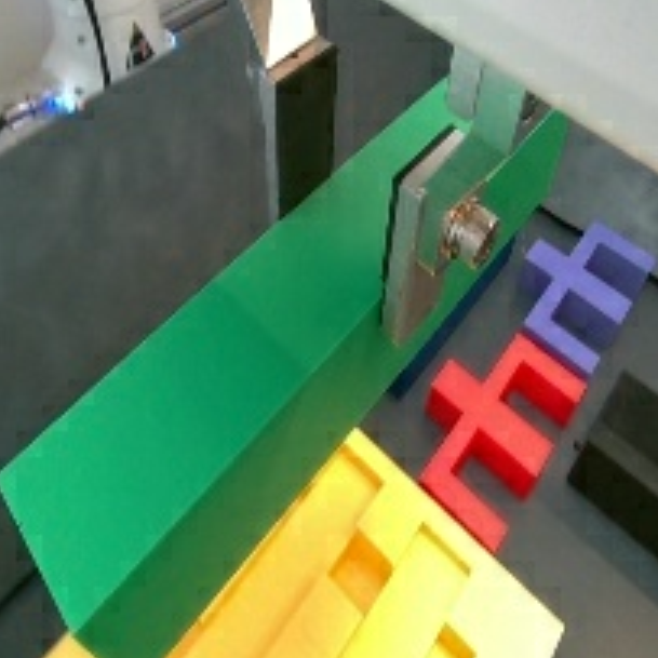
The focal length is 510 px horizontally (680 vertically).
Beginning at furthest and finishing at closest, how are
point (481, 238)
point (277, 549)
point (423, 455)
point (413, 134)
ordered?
point (423, 455) > point (277, 549) > point (413, 134) > point (481, 238)

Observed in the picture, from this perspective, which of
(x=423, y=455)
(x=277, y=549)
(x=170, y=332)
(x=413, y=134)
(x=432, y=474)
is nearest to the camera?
(x=170, y=332)

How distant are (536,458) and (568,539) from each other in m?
0.055

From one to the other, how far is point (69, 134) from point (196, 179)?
4.16 inches

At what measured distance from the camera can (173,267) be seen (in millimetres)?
444

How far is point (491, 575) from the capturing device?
1.078 feet

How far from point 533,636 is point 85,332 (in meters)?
0.361

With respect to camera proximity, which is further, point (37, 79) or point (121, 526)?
point (37, 79)

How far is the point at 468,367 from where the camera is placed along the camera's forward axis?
0.485m

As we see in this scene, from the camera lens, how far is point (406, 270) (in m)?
0.129

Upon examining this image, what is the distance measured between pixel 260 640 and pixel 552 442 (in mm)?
282

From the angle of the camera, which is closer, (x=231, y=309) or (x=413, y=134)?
(x=231, y=309)

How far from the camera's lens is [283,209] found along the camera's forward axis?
17.0 centimetres

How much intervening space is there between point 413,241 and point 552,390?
1.209 ft

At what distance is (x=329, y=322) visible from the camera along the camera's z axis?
0.483 feet

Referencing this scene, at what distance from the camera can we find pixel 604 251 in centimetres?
53.8

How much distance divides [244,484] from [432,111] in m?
0.132

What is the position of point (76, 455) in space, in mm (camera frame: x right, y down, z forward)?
(-63, 24, 124)

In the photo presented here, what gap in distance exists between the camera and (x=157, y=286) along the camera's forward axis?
0.434m

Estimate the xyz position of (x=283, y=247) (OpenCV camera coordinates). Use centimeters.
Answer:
(-1.4, -1.9, 16.1)

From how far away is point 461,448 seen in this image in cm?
40.4

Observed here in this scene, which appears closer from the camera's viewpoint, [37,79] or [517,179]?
[517,179]

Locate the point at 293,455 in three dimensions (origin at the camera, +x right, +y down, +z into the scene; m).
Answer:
(-0.010, 0.028, 0.148)
